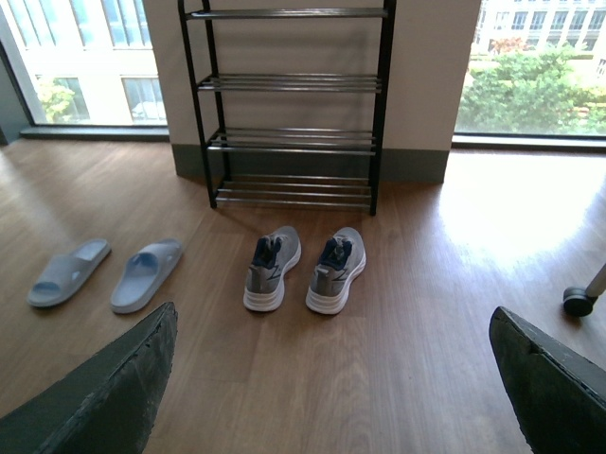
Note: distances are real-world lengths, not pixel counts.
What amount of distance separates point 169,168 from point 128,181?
0.16m

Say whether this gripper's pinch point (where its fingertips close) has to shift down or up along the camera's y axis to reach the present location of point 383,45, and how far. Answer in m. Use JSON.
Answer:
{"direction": "up", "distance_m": 0.507}

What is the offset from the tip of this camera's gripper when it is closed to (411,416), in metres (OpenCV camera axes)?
(0.170, 0.283, 0.517)

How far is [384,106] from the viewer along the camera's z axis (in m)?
1.06

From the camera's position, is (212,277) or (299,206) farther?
(299,206)

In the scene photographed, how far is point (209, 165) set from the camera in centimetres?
130.3

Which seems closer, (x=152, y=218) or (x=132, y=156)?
(x=152, y=218)

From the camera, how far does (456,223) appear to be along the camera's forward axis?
3.630 ft

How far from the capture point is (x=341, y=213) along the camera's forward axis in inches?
45.82

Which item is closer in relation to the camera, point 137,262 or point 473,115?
point 137,262

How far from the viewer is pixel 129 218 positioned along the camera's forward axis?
3.770 feet

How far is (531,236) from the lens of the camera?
1036 mm

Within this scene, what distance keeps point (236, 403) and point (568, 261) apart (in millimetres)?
868

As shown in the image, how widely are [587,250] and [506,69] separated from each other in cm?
94.7

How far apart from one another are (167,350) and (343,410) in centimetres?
61.1

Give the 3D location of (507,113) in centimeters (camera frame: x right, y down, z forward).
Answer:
(89.6, -52.0, 163.8)

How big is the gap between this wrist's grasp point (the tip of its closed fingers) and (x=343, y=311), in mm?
726

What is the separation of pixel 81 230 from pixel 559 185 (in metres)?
1.57

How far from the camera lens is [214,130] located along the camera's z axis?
1.27 metres

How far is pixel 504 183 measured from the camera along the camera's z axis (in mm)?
1327

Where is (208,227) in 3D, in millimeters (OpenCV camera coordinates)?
(-276, -12, 1100)

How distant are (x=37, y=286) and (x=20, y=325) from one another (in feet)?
0.33

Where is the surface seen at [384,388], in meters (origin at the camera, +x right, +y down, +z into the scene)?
(0.144, 0.277, 0.663)

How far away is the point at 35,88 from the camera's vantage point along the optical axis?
74.51 inches

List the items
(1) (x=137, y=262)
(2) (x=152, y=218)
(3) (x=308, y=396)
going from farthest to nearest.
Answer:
(2) (x=152, y=218), (1) (x=137, y=262), (3) (x=308, y=396)

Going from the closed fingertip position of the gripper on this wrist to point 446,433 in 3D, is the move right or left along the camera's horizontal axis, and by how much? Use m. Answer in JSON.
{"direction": "right", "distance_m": 0.218}

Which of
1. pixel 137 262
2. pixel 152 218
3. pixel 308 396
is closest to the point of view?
pixel 308 396
